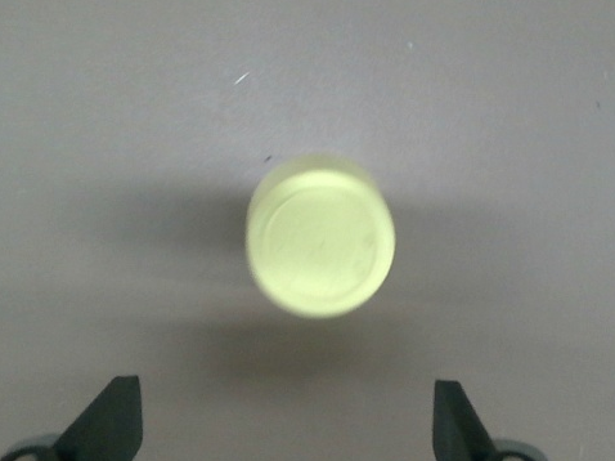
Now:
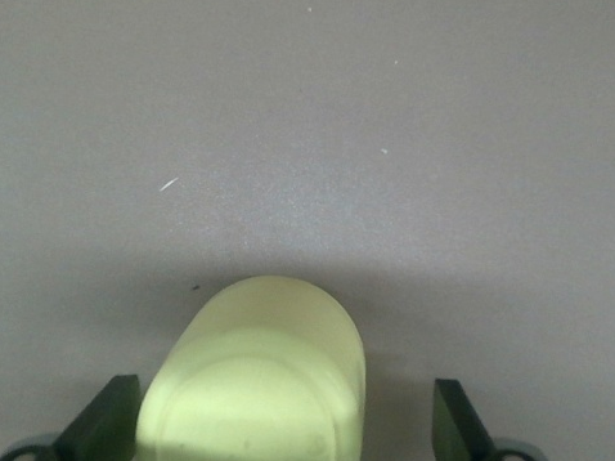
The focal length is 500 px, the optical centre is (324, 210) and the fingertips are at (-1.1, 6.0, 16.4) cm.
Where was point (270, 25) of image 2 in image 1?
out of view
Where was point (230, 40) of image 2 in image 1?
out of view
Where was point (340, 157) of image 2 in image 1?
[375, 51]
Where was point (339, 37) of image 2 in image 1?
out of view
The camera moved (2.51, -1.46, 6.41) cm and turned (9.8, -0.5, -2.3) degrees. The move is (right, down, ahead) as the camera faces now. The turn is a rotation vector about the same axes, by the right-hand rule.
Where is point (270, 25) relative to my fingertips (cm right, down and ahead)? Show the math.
Match in image 1: out of view, so can't triangulate
Depth by eye ≈ 21.4 cm
Right of the camera = (x − centre x) × depth ÷ focal length = (270 − 324) × 21.4 ÷ 500 = -2.3 cm
Down from the camera = (y − centre y) × depth ÷ focal length = (25 − 210) × 21.4 ÷ 500 = -7.9 cm
Offset = (right, down, depth) − fingertips = (-2.3, -7.9, 21.4) − (-1.1, 6.0, 16.4) = (-1.2, -13.9, 5.0) cm
Is that point where the fingertips would close? no
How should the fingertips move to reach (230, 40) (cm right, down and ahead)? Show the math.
Match in image 1: out of view, so can't triangulate
Depth by eye ≈ 21.3 cm
Right of the camera = (x − centre x) × depth ÷ focal length = (230 − 324) × 21.3 ÷ 500 = -4.0 cm
Down from the camera = (y − centre y) × depth ÷ focal length = (40 − 210) × 21.3 ÷ 500 = -7.2 cm
Offset = (right, down, depth) − fingertips = (-4.0, -7.2, 21.3) − (-1.1, 6.0, 16.4) = (-2.9, -13.2, 4.9) cm
Is that point where the fingertips would close? no
